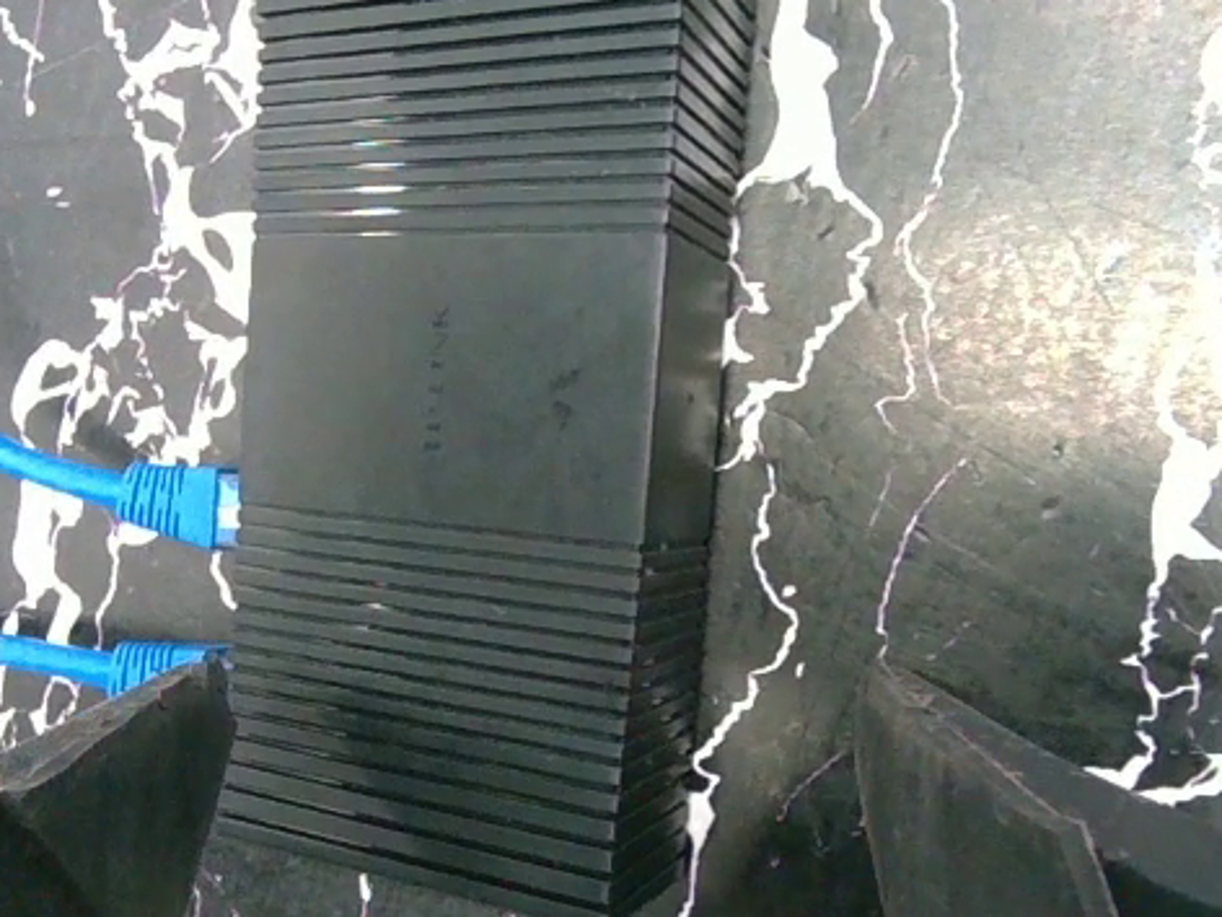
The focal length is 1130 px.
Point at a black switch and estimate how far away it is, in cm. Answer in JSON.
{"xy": [477, 415], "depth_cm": 14.8}
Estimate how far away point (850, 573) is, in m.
0.155
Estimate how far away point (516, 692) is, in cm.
14.7
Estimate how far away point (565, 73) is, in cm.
14.1
